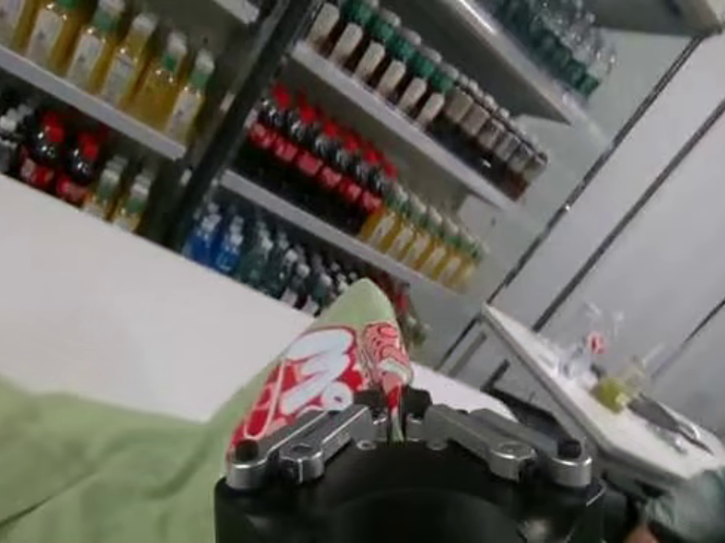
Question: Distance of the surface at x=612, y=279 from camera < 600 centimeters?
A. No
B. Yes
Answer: B.

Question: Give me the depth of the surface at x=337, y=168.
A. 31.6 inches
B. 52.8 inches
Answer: B.

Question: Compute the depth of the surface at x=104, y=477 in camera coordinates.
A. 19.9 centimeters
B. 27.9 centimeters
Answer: B.

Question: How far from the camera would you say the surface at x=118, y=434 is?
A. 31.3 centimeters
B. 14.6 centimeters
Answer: A.

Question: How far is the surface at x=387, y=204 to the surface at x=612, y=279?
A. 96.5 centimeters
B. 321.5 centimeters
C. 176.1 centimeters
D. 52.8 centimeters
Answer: C.

